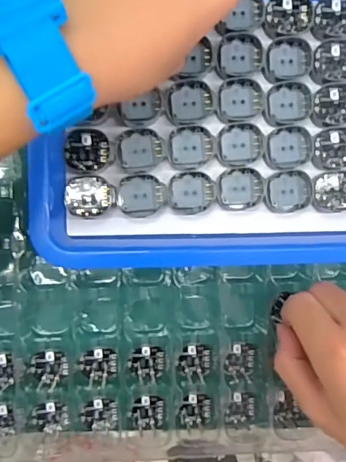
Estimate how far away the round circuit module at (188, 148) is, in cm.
25.6
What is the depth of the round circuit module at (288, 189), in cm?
26.2
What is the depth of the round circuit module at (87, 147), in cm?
24.8
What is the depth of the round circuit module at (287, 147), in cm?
26.1
